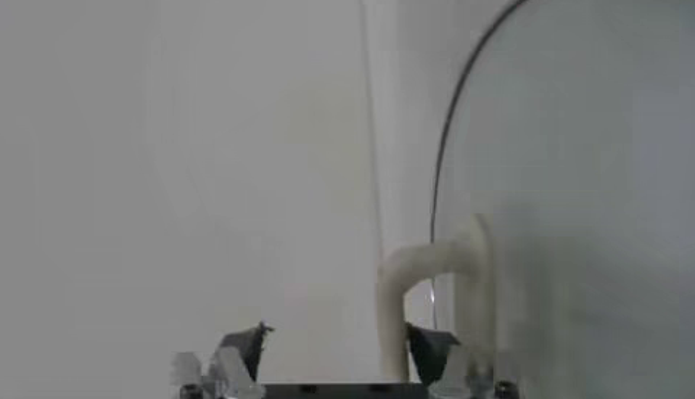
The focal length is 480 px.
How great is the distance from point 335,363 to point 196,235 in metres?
0.231

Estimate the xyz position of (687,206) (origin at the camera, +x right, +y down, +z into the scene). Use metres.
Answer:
(0.090, 0.002, 0.134)

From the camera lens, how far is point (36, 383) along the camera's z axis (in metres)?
0.514

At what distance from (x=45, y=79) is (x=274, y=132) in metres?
0.257

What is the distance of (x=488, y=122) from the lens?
0.254 meters

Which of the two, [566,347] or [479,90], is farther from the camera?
[479,90]

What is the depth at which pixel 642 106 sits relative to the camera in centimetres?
14.8

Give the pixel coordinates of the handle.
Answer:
[392,298]

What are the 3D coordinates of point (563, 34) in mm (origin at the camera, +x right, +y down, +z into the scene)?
(79, -60, 184)

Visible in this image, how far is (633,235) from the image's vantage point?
154 millimetres

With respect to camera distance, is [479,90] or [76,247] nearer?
[479,90]

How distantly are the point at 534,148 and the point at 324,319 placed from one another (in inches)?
16.38

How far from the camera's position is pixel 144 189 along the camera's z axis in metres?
0.528

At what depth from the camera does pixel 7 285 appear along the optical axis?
1.654ft

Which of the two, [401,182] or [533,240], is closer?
[533,240]

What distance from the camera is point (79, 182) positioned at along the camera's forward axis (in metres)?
0.514

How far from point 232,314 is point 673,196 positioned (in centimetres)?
49.3

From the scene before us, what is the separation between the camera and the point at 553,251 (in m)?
0.198
